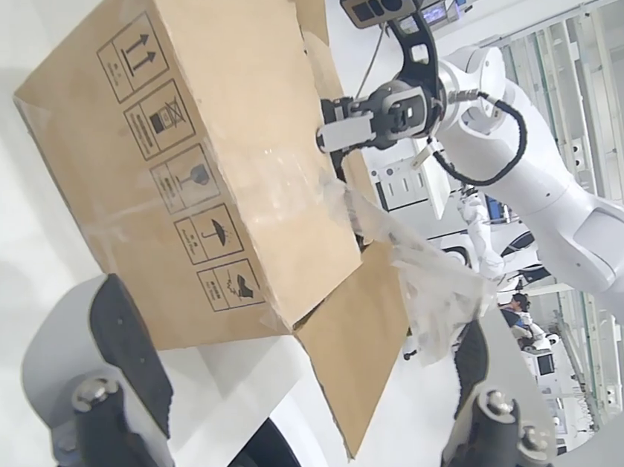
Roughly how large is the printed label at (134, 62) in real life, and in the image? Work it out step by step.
Physical size ≈ 3.4 cm
Edges: (120, 31), (145, 85)
Apparent size = sqrt((145 - 120)^2 + (85 - 31)^2) = 60 px
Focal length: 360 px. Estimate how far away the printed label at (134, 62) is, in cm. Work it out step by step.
Depth = focal length * physical size / apparent size = 360 * 3.4 / 60 = 20.4 cm
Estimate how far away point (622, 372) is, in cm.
545.4
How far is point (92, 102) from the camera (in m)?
0.234
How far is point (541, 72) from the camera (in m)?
5.857
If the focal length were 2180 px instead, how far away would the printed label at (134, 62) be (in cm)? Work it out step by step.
Depth = focal length * physical size / apparent size = 2180 * 3.4 / 60 = 123.5 cm
